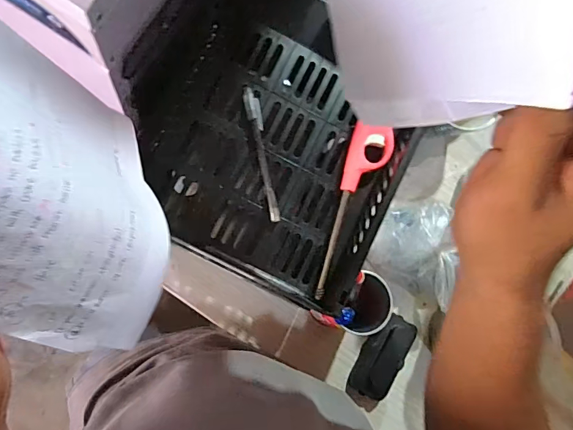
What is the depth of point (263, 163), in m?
0.441
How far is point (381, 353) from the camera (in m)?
0.526
